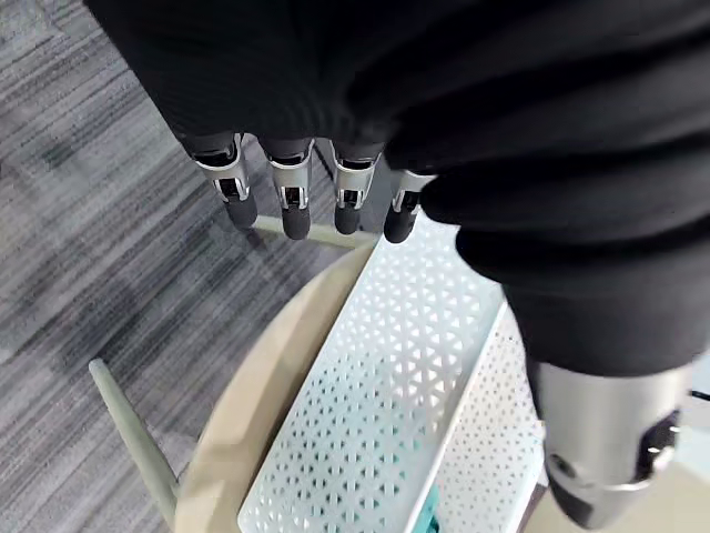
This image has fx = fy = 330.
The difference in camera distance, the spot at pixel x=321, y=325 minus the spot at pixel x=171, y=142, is -10.7 inches.
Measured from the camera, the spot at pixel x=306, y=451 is 9.3 inches away.
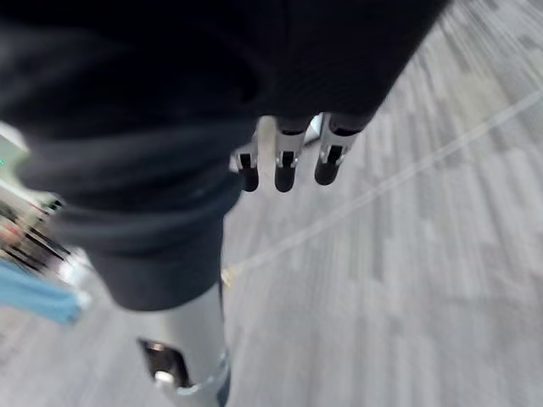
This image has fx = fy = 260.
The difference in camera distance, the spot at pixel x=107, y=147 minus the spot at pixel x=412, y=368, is -17.7 inches.
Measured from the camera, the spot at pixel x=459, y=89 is 35.3 inches away.
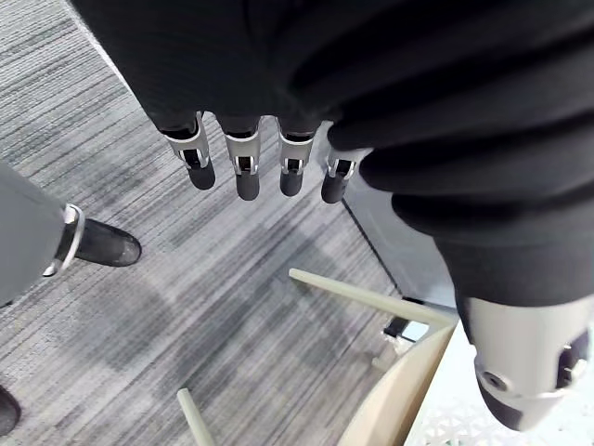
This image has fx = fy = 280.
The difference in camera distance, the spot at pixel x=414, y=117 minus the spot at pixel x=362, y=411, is -8.4 inches.
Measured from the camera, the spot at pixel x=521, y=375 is 3.4 inches away.
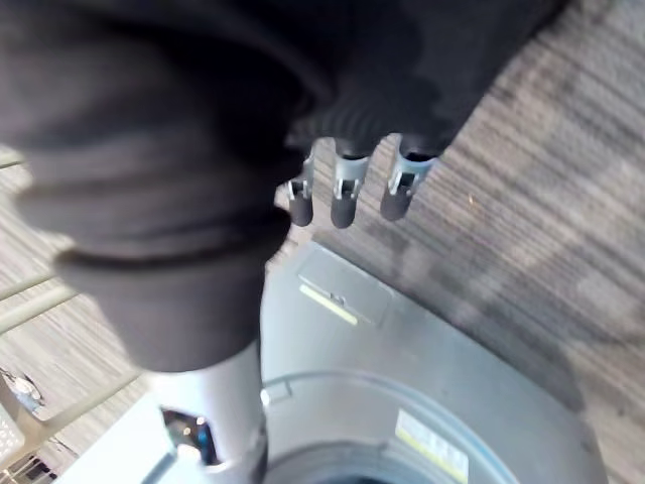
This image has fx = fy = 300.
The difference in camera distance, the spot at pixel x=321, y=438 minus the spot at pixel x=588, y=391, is -7.7 inches.
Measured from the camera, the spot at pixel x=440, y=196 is 16.5 inches away.
